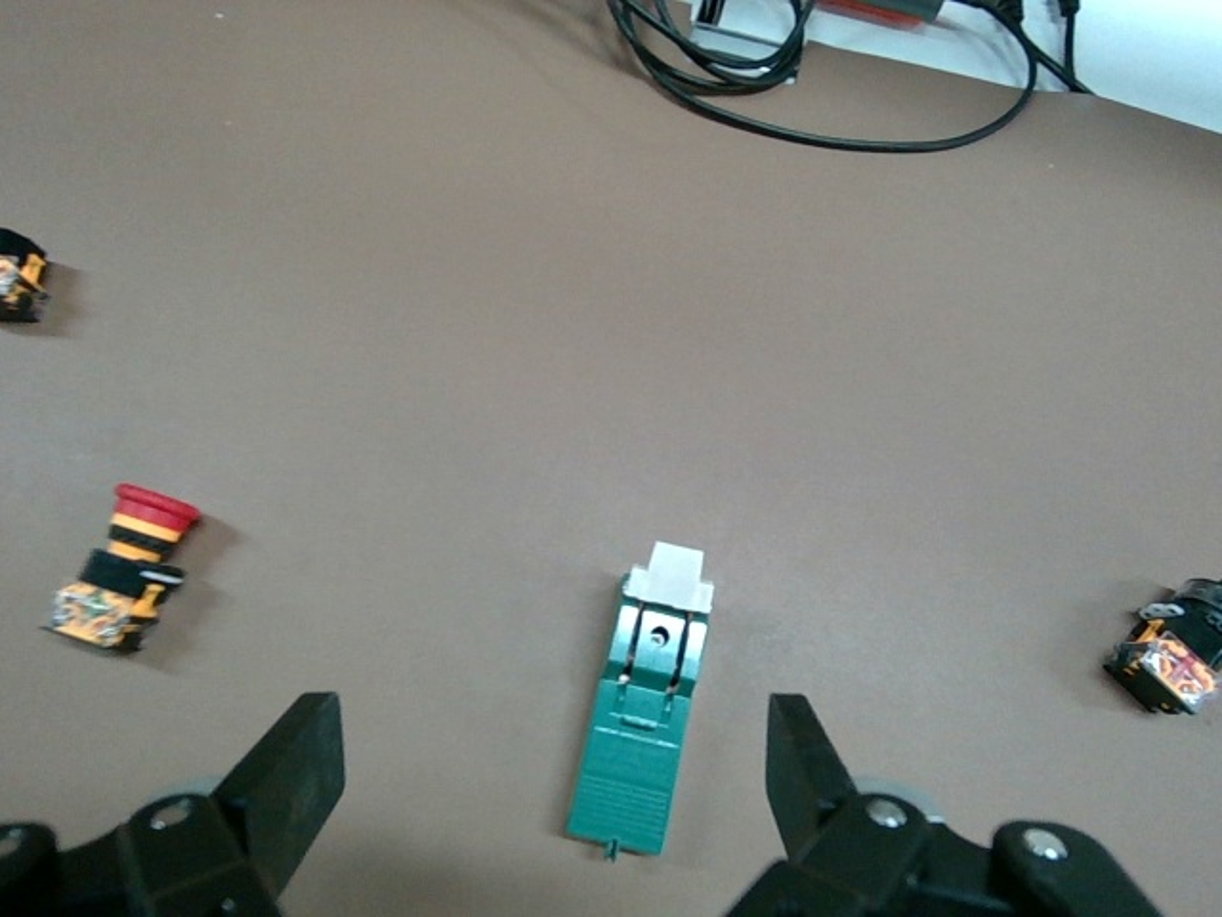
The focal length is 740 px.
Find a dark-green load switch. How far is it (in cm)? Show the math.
Location: (642, 705)
Opposite edges: (611, 858), (673, 545)
Apparent size = √((673 - 611)² + (858 - 545)²) = 319 px
Physical size ≈ 13.8 cm
Depth = focal length · physical size / apparent size = 740 · 13.8 / 319 = 32.0 cm
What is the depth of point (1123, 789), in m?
0.361
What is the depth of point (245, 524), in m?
0.382
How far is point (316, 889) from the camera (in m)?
0.330
